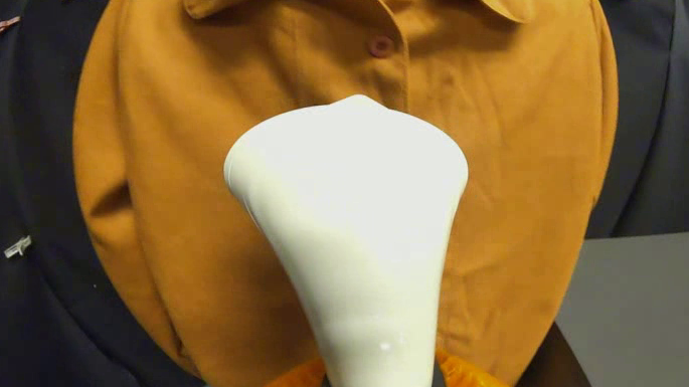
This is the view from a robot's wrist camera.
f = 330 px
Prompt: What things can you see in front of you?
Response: I can see an orange-brown shirt, a smooth white flared object, dark fabric and a grey surface.

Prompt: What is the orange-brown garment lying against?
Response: It is lying against dark fabric.

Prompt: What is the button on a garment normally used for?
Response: It is used to fasten the garment closed.

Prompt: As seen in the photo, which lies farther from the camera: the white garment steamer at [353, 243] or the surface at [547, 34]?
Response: The surface at [547, 34]

